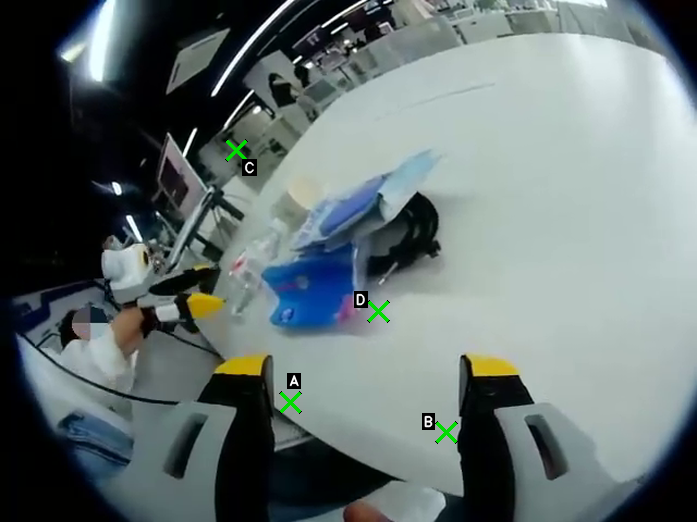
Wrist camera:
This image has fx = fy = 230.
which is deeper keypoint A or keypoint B keypoint A
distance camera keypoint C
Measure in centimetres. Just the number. 418.2
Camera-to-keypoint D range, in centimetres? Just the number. 20.3
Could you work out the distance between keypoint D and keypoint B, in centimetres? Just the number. 12.2
